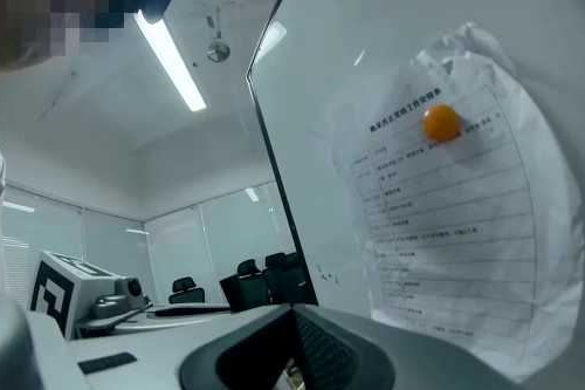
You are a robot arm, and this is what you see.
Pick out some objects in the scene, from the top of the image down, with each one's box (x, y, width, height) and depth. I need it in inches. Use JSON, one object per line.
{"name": "black office chair", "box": [262, 252, 23, 53], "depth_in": 85.5}
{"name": "black office chair", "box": [280, 252, 27, 51], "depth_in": 83.8}
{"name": "black office chair", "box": [238, 259, 32, 49], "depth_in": 80.9}
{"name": "black office chair", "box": [168, 276, 37, 29], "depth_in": 90.0}

